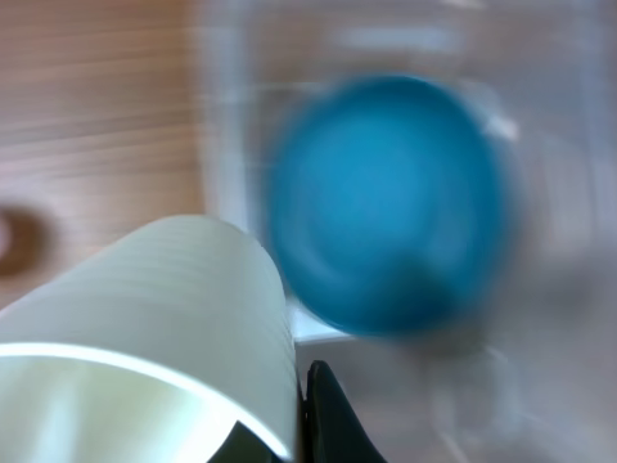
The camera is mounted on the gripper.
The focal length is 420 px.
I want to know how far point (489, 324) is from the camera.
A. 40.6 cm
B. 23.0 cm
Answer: A
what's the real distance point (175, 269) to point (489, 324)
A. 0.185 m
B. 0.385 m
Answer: B
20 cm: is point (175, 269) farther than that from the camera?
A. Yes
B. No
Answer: B
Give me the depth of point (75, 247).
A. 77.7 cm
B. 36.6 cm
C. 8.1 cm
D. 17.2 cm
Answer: B
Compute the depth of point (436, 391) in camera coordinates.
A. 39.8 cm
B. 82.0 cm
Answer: A
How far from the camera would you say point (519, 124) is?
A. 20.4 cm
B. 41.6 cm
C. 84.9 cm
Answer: B
